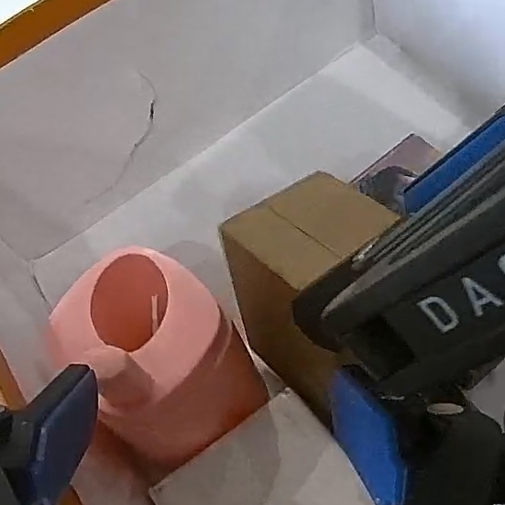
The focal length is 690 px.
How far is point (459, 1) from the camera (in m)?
0.261
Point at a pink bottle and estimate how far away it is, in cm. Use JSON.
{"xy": [176, 374], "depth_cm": 18.7}
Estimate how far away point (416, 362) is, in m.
0.099
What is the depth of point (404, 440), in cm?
10.4
